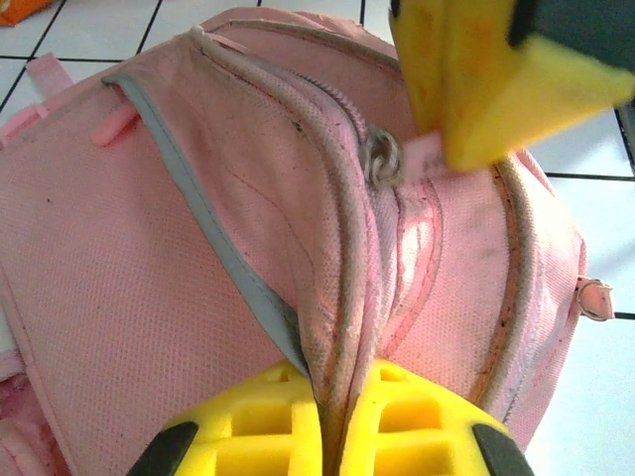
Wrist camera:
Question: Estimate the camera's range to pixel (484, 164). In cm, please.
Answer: 10.2 cm

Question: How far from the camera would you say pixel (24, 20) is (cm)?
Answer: 38.0 cm

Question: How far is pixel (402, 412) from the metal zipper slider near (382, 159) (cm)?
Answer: 5.1 cm

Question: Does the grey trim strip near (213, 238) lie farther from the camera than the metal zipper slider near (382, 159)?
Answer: yes

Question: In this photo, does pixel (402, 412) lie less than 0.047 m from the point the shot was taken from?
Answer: no

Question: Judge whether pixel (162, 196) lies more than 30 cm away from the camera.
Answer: no

